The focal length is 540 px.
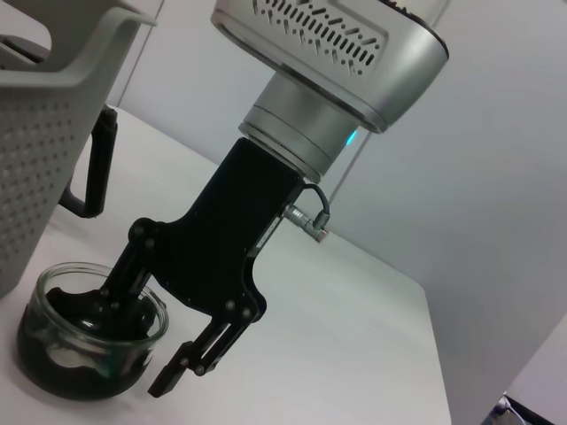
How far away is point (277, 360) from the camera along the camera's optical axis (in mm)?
433

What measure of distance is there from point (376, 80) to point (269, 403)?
9.42 inches

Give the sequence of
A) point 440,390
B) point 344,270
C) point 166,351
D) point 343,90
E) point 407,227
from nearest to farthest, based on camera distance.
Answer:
point 343,90 → point 166,351 → point 440,390 → point 344,270 → point 407,227

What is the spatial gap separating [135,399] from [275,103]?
0.19 meters

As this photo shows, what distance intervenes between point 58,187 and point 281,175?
0.14 m

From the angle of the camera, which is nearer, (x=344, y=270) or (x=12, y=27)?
(x=344, y=270)

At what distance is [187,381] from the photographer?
35.3cm

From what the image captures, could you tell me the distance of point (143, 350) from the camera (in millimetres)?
296

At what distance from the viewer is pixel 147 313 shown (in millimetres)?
310

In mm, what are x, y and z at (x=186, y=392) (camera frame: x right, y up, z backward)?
(-57, -112, -343)

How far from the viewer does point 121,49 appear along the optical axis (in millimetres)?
285

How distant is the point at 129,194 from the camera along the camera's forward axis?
22.99 inches

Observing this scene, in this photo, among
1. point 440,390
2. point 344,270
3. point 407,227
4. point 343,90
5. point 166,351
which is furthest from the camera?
point 407,227

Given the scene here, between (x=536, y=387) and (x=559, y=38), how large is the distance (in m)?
2.02

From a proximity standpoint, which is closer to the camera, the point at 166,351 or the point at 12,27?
the point at 166,351

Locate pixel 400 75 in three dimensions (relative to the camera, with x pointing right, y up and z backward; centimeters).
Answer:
(5.4, 6.3, -24.1)

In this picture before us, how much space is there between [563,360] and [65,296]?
248.4cm

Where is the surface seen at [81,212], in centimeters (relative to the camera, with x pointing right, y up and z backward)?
(-16.1, 0.3, -44.5)

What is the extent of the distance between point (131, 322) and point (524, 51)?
27.74 inches

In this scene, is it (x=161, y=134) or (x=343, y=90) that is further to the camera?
(x=161, y=134)

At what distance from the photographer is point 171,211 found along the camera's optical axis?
60.4 centimetres

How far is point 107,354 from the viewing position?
28.0cm

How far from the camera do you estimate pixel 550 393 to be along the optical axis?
2.35 m
